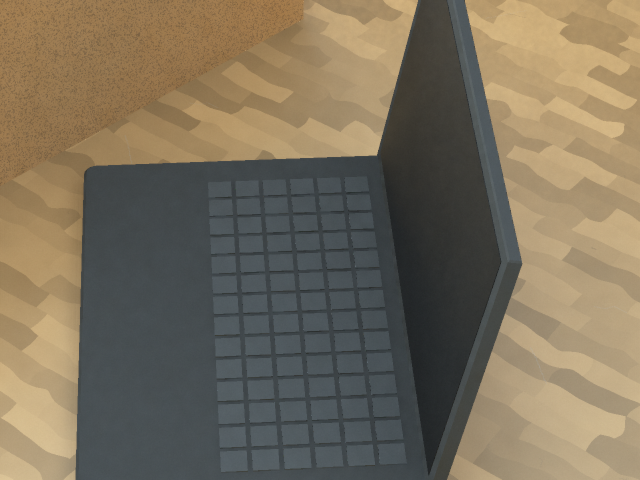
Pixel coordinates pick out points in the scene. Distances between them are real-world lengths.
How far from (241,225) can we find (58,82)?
166 mm

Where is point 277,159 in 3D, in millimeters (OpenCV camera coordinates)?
(-30, -57, 1348)

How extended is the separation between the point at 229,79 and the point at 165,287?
0.787ft

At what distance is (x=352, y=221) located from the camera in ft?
4.263

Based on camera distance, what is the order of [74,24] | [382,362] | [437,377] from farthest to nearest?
[74,24] > [382,362] > [437,377]

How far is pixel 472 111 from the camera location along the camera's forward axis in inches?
43.27

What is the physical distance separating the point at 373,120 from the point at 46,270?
0.275 m

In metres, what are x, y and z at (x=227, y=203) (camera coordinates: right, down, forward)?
(-0.063, -0.025, 1.311)

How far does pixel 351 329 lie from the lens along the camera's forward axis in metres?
1.223

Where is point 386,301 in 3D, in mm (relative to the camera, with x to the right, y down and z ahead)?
(43, 40, 1244)

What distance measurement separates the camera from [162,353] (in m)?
1.207

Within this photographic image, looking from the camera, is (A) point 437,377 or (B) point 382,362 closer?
(A) point 437,377

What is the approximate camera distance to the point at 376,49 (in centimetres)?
146.4

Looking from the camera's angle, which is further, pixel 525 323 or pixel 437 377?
pixel 525 323

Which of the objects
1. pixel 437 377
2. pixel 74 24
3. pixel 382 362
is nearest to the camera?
pixel 437 377

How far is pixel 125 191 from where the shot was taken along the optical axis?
1.320m

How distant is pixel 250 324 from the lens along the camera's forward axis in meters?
1.225

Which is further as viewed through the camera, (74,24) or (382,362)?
(74,24)

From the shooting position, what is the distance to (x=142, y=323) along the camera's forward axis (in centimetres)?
122.6

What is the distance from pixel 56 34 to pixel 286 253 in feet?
0.717

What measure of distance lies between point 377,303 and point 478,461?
0.137m

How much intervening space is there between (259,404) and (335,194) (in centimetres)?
20.3

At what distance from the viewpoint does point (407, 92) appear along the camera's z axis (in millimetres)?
1272
